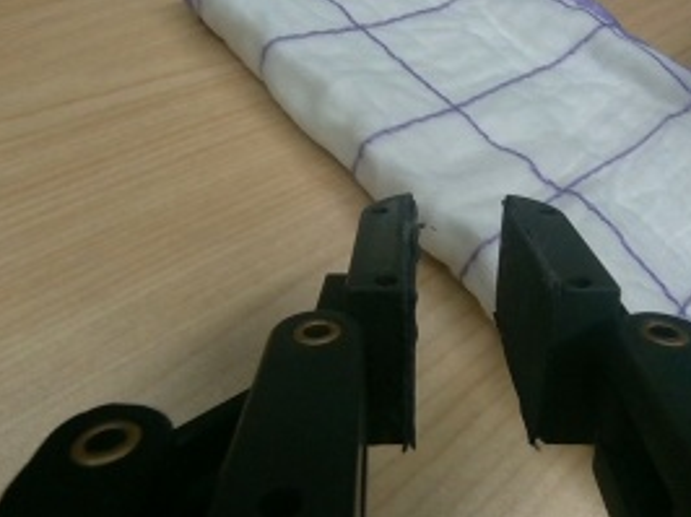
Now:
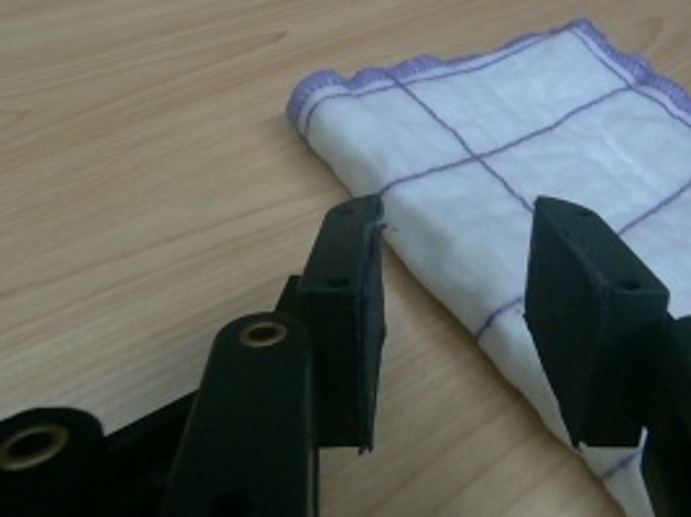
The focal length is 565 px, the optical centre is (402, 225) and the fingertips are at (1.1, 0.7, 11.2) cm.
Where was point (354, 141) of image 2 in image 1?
[239, 6]
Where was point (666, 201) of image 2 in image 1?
[541, 68]
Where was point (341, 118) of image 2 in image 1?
out of view
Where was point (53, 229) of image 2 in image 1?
out of view
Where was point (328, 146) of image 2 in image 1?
[217, 14]
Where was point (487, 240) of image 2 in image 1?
[361, 87]
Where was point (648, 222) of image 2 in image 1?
[521, 83]
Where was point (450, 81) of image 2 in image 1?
out of view
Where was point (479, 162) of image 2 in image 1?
[362, 30]
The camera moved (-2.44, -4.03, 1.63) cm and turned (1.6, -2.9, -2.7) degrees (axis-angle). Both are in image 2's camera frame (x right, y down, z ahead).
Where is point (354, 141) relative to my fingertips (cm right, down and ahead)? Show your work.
In image 1: (239, 6)
Lens distortion: small
Without the rotation = (239, 6) rotated by (-1.6, 2.9, 2.7) degrees = (281, 20)
Shift in y = 20 - 141 = -121 px
Pixels from centre = 20 - 225 = -205 px
Depth = (focal length * move down - pixels from centre * move ahead) / shift = (565 * (-4.03) - (-205) * 1.63) / (-121) = (-2276.95 - (-334.15)) / (-121) = -1942.8 / (-121) = 16.1 cm
Right of the camera = (x - centre x) * depth / focal length = (354 - 402) * 16.1 / 565 = -1.4 cm
Down from the camera = (y - centre y) * depth / focal length = (141 - 225) * 16.1 / 565 = -2.4 cm
Offset = (right, down, depth) - fingertips = (-1.4, -2.4, 16.1) - (1.1, 0.7, 11.2) = (-2.5, -3.1, 4.9) cm
Would closing now pinch that exact spot? no
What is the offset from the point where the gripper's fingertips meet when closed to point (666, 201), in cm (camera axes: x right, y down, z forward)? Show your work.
In image 1: (541, 68)
Lens distortion: small
Without the rotation = (541, 68) rotated by (-1.6, 2.9, 2.7) degrees = (578, 90)
Shift in y = 90 - 201 = -111 px
Pixels from centre = 90 - 225 = -135 px
Depth = (focal length * move down - pixels from centre * move ahead) / shift = (565 * (-4.03) - (-135) * 1.63) / (-111) = (-2276.95 - (-220.05)) / (-111) = -2056.9 / (-111) = 18.5 cm
Right of the camera = (x - centre x) * depth / focal length = (666 - 402) * 18.5 / 565 = 8.6 cm
Down from the camera = (y - centre y) * depth / focal length = (201 - 225) * 18.5 / 565 = -0.8 cm
Offset = (right, down, depth) - fingertips = (8.6, -0.8, 18.5) - (1.1, 0.7, 11.2) = (7.5, -1.5, 7.3) cm
Would closing now pinch that exact spot? no
